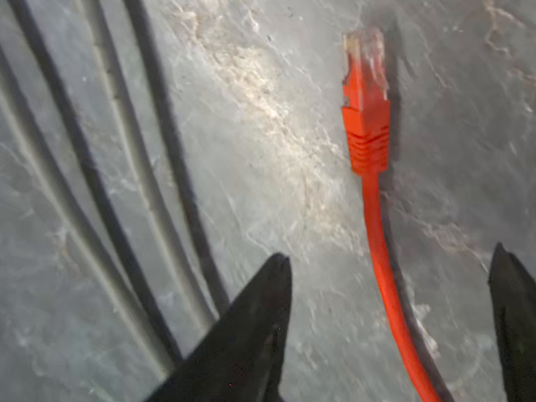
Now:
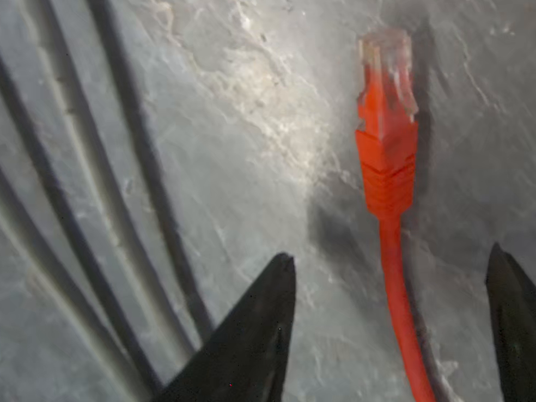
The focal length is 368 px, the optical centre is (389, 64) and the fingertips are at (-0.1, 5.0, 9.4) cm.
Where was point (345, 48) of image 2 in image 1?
[333, 45]
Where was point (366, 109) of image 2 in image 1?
[349, 89]
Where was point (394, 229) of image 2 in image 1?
[374, 188]
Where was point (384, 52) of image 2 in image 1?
[362, 43]
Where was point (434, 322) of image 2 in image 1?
[408, 271]
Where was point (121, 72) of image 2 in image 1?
[153, 68]
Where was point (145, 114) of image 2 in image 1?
[171, 102]
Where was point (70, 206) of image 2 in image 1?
[103, 183]
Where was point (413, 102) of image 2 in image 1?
[385, 83]
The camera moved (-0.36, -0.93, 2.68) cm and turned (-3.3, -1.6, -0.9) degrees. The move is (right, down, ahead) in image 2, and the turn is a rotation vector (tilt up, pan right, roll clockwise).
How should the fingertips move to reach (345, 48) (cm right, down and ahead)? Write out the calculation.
Match in image 1: (333, 45)
Lens distortion: small
Corrected for the turn = (333, 45) rotated by (3.3, 1.6, 0.9) degrees = (344, 23)
Shift in y = 23 - 48 = -25 px
Pixels from centre = 23 - 64 = -41 px
Depth = (focal length * move down - pixels from centre * move ahead) / shift = (368 * (-0.93) - (-41) * 2.68) / (-25) = (-342.24 - (-109.88)) / (-25) = -232.36 / (-25) = 9.3 cm
Right of the camera = (x - centre x) * depth / focal length = (345 - 389) * 9.3 / 368 = -1.1 cm
Down from the camera = (y - centre y) * depth / focal length = (48 - 64) * 9.3 / 368 = -0.4 cm
From the fingertips = (right, down, depth) - fingertips = (-1.1, -0.4, 9.3) - (-0.1, 5.0, 9.4) = (-1.0, -5.4, -0.1) cm
Is that point where the fingertips would close? no
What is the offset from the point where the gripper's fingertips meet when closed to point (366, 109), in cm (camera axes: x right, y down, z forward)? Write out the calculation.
Match in image 1: (349, 89)
Lens distortion: small
Corrected for the turn = (349, 89) rotated by (3.3, 1.6, 0.9) degrees = (359, 67)
Shift in y = 67 - 109 = -42 px
Pixels from centre = 67 - 64 = 3 px
Depth = (focal length * move down - pixels from centre * move ahead) / shift = (368 * (-0.93) - 3 * 2.68) / (-42) = (-342.24 - 8.04) / (-42) = -350.28 / (-42) = 8.3 cm
Right of the camera = (x - centre x) * depth / focal length = (366 - 389) * 8.3 / 368 = -0.5 cm
Down from the camera = (y - centre y) * depth / focal length = (109 - 64) * 8.3 / 368 = 1.0 cm
From the fingertips = (right, down, depth) - fingertips = (-0.5, 1.0, 8.3) - (-0.1, 5.0, 9.4) = (-0.4, -4.0, -1.1) cm
Is that point where the fingertips would close? no
